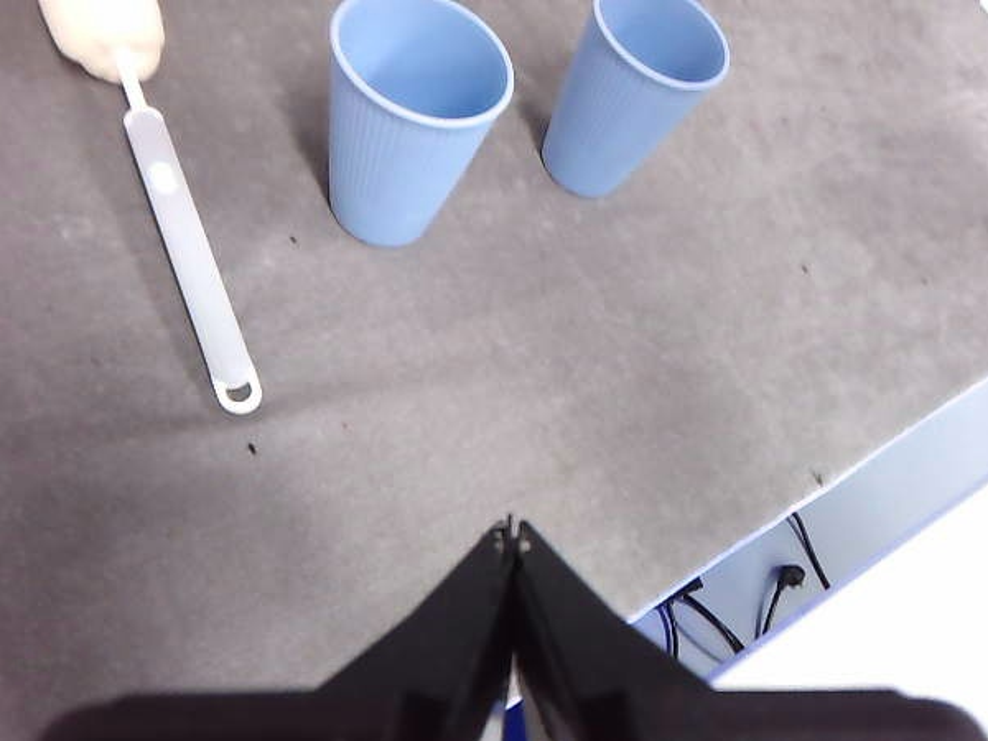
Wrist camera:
In the photo, the handle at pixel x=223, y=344 is found to the left of the gripper.
Only counting the approach direction, the ribbed blue cup at pixel x=624, y=74 is forward of the fingertip plane by 11.8 inches.
You point straight at the ribbed blue cup at pixel x=624, y=74 after moving 2.3 inches to the right and 3.6 inches up.
The remaining forward travel before the fingers are even with the handle is 8.4 inches.
